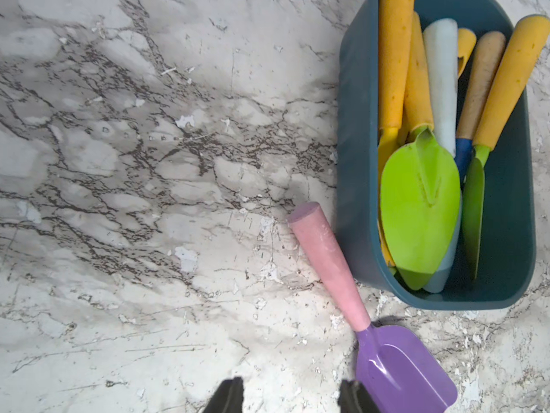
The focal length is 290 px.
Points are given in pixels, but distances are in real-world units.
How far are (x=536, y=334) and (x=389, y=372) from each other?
0.725 feet

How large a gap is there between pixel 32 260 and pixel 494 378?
1.310ft

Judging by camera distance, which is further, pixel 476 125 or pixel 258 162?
pixel 476 125

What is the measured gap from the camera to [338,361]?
22.0cm

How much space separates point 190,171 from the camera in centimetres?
20.7

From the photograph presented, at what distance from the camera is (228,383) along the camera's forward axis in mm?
87

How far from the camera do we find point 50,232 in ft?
0.58

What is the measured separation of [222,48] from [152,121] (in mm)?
76

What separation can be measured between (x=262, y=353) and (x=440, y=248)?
0.15 meters

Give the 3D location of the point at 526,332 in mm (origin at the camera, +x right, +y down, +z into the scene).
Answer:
(280, 131, 298)

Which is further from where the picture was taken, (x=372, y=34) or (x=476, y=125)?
(x=476, y=125)

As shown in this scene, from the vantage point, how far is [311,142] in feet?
0.80

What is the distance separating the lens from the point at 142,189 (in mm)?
195

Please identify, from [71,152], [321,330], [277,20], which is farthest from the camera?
[277,20]

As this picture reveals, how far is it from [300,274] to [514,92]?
22.1 centimetres

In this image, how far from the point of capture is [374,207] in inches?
6.86

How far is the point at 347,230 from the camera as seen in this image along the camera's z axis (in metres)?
0.21

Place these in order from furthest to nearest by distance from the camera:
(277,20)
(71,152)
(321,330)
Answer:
(277,20)
(321,330)
(71,152)

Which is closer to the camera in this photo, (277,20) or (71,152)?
(71,152)

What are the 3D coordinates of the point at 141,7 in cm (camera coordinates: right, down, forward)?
(-9.1, -12.7, 21.5)

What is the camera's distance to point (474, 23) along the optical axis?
10.34 inches

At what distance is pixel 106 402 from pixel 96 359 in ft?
0.08

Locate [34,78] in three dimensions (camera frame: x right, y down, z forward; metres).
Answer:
(-0.143, -0.071, 0.187)
